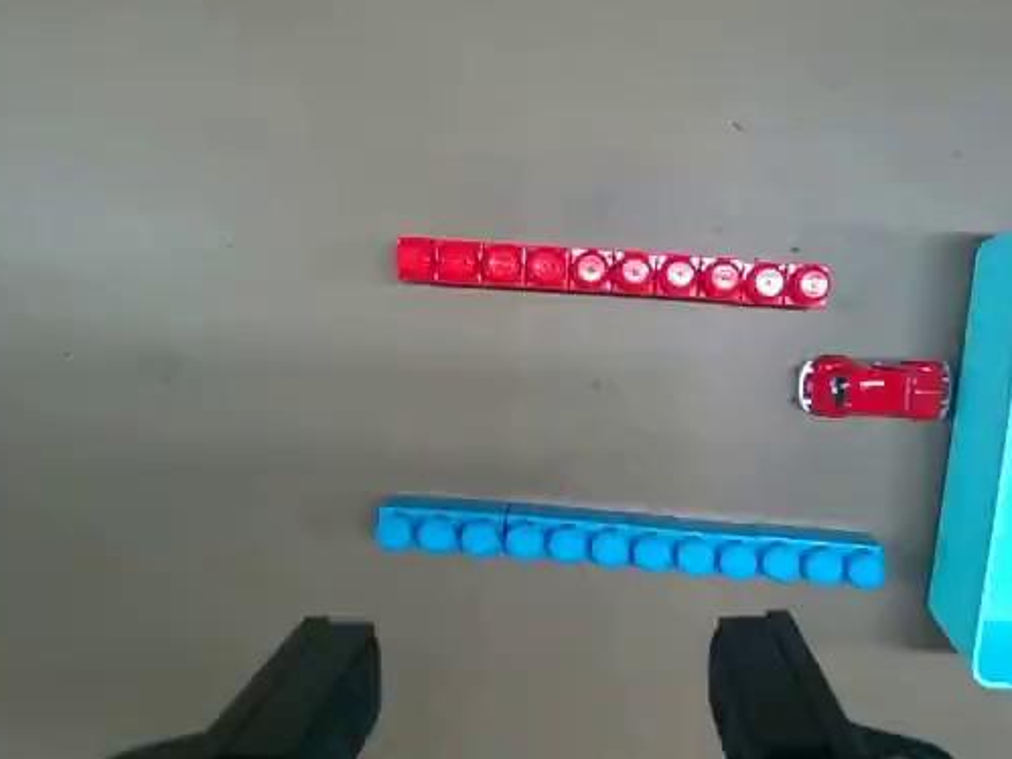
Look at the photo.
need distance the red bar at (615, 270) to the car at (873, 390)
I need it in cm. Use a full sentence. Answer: Taking depth into account, the red bar at (615, 270) and the car at (873, 390) are 21.6 centimetres apart.
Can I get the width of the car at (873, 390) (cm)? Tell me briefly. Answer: The breadth of the car at (873, 390) is about 4.1 centimetres.
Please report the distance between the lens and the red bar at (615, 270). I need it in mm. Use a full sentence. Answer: Seen from the camera, the red bar at (615, 270) lies at a depth of 547 millimetres.
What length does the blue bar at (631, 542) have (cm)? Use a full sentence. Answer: The physical length of the blue bar at (631, 542) comes to roughly 37.4 centimetres.
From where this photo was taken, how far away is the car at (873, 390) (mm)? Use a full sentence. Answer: Along the camera's viewing axis, the car at (873, 390) is 589 millimetres out.
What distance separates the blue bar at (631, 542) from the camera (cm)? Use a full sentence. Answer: Along the camera's viewing axis, the blue bar at (631, 542) is 55.8 centimetres out.
